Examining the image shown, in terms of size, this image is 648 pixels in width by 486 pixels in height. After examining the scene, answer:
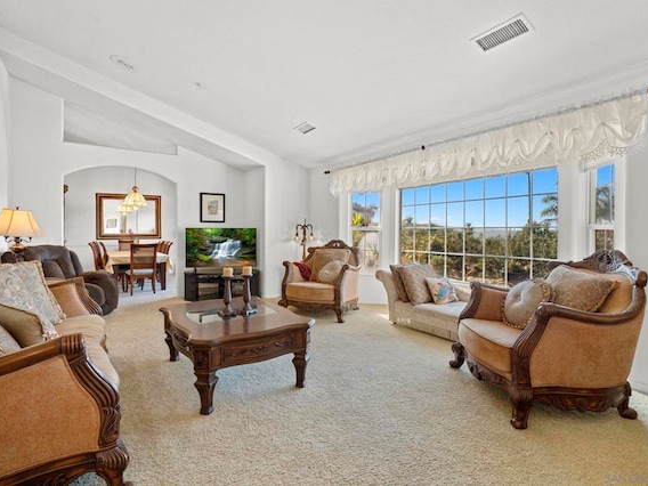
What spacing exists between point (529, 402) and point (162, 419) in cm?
213

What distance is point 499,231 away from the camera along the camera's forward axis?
156 inches

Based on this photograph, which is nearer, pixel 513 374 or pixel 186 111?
pixel 513 374

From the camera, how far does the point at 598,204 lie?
10.3 feet

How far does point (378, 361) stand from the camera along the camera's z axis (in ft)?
10.3

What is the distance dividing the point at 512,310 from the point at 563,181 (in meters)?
1.49

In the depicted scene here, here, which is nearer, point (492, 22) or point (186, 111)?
point (492, 22)

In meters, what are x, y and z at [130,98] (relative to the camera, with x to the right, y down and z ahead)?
(-2.46, -1.83, 4.70)

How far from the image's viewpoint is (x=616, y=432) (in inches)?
80.8

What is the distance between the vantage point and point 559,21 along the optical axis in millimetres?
2320

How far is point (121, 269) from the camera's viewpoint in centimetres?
644

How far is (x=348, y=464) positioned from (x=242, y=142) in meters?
4.89

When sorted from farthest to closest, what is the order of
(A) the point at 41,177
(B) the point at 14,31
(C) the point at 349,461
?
(A) the point at 41,177 > (B) the point at 14,31 > (C) the point at 349,461

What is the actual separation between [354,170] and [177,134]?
2.63 metres

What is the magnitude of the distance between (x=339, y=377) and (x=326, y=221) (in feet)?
11.6

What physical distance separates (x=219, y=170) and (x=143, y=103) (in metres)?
1.81

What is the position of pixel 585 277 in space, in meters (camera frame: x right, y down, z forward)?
(1.68, 0.22, 2.36)

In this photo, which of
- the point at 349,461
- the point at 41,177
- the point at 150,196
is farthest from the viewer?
the point at 150,196

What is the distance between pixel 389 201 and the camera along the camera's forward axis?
5290mm

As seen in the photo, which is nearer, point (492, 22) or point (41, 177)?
point (492, 22)

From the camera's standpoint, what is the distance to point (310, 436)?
2014mm

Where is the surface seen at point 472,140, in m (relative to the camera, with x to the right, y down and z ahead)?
(1.51, -1.04, 3.74)

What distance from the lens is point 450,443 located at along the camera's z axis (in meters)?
1.95
